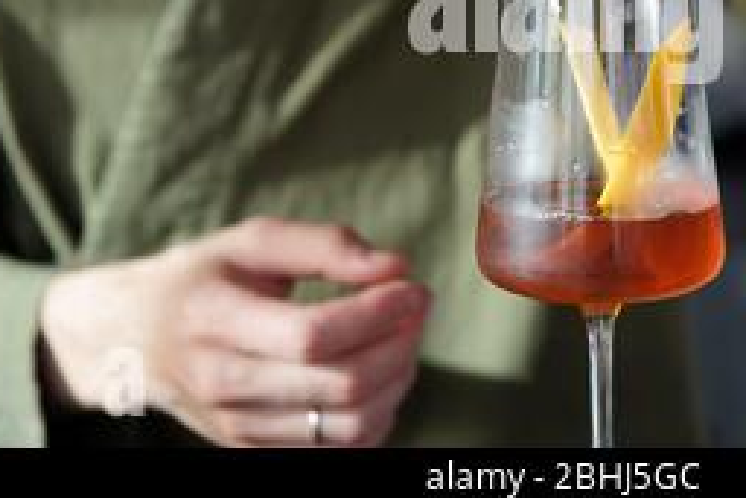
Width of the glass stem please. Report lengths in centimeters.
0.7

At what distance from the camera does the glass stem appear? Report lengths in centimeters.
81.3

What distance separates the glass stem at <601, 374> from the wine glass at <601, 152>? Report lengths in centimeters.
8.2

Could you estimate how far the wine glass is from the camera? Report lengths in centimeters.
79.5

